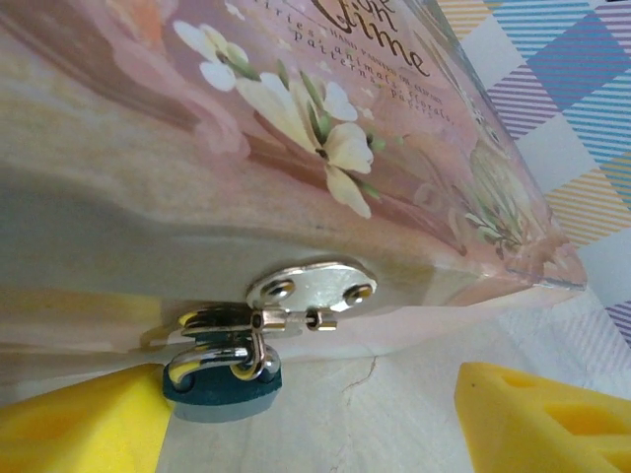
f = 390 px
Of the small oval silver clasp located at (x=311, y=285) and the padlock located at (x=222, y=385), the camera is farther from the padlock.
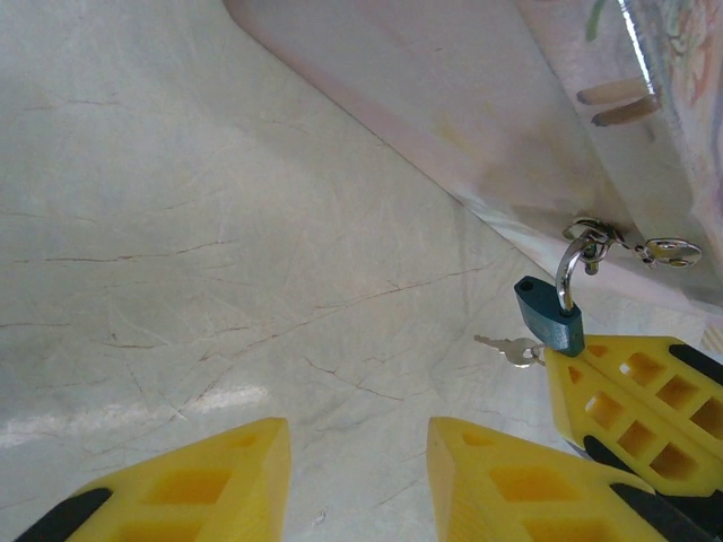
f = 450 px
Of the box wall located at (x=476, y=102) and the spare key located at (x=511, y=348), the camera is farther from the spare key.
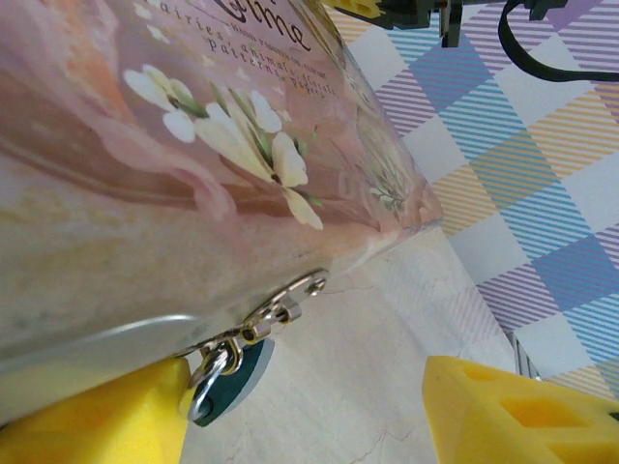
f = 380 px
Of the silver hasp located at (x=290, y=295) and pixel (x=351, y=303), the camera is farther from pixel (x=351, y=303).
